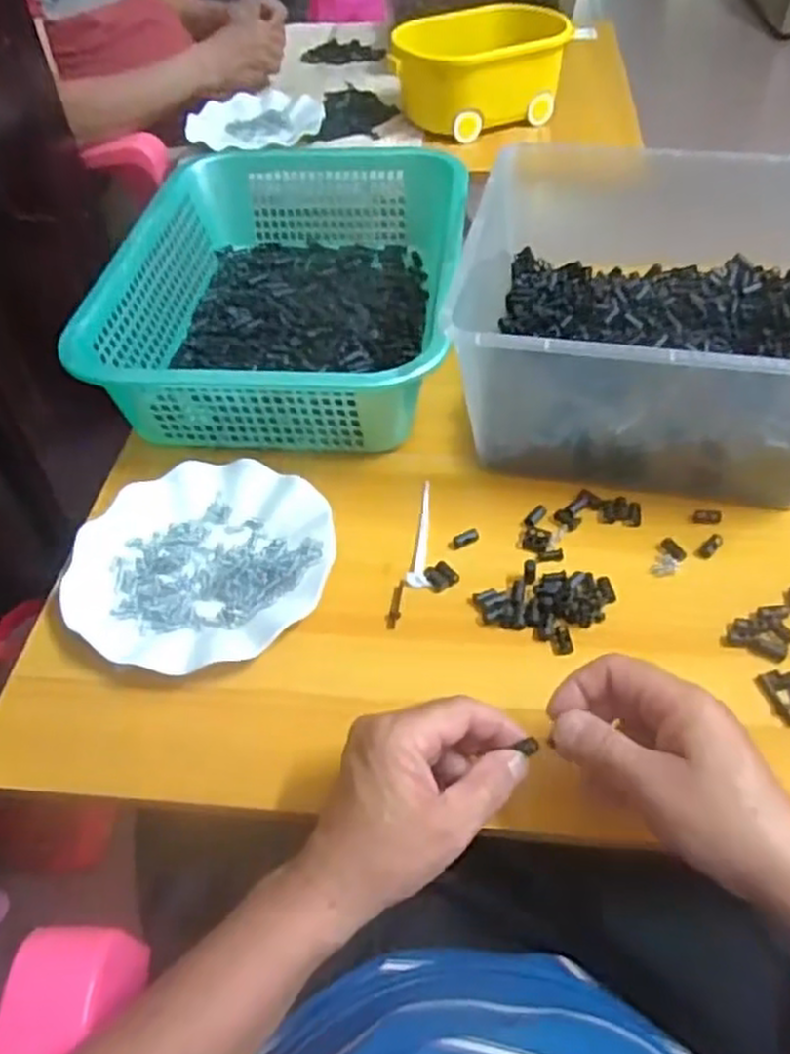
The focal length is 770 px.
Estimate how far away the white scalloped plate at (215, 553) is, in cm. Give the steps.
Edge pixels: (65, 567), (331, 567)
Actual size ≈ 19.0 cm
Size in the image = 331 - 65 = 266 px
Depth = focal length × actual size / size in the image = 770 × 19.0 / 266 = 55.0 cm
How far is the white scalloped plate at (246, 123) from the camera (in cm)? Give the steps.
Edge pixels: (185, 123), (325, 114)
Actual size ≈ 19.9 cm
Size in the image = √((325 - 185)² + (123 - 114)²) = 140 px
Depth = focal length × actual size / size in the image = 770 × 19.9 / 140 = 109.4 cm
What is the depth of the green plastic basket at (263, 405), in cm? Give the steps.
Edge pixels: (59, 338), (449, 338)
Actual size ≈ 36.1 cm
Size in the image = 449 - 59 = 390 px
Depth = focal length × actual size / size in the image = 770 × 36.1 / 390 = 71.3 cm
